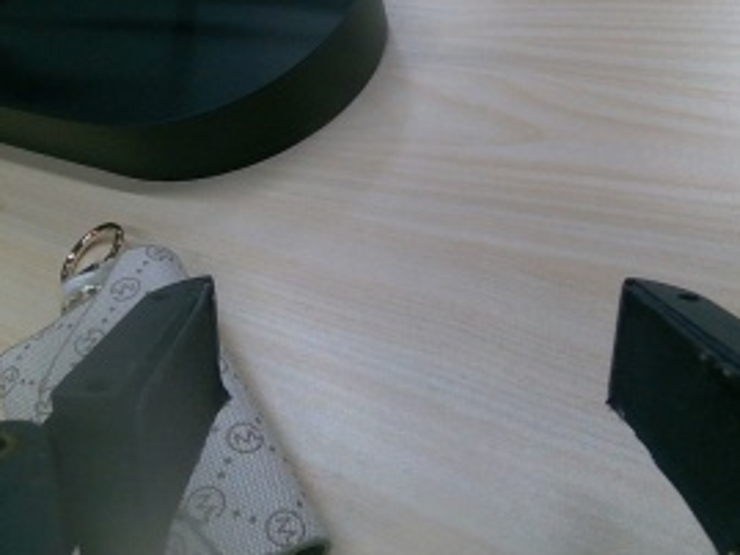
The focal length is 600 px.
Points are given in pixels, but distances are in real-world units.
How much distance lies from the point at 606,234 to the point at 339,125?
4.29 inches

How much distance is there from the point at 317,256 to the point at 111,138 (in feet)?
0.309

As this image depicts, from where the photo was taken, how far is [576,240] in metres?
0.181

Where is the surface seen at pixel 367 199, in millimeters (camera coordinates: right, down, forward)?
(-1, -27, 208)

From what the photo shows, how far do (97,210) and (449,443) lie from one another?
6.57 inches

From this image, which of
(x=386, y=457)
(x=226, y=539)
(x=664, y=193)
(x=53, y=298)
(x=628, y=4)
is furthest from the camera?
(x=628, y=4)

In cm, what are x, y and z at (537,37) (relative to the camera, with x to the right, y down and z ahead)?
(6.6, -9.5, 23.7)

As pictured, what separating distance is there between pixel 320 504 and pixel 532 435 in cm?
5.7

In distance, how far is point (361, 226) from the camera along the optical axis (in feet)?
0.660

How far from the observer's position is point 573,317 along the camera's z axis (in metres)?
0.167

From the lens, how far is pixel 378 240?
197 mm

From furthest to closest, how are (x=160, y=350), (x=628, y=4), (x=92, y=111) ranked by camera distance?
1. (x=92, y=111)
2. (x=628, y=4)
3. (x=160, y=350)

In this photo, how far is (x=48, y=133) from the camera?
24.1 cm

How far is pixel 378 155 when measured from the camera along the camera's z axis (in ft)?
0.720

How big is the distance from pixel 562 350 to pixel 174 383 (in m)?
0.114

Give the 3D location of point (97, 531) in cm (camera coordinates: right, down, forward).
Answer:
(-3.2, 2.9, 6.8)

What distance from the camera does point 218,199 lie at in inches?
8.82

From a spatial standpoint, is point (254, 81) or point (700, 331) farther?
point (254, 81)

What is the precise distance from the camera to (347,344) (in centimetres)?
17.7

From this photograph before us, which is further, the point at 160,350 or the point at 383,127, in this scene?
the point at 383,127

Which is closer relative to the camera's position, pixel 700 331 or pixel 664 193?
pixel 700 331

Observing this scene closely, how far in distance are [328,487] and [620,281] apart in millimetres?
99

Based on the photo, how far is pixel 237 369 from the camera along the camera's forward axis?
0.180 m
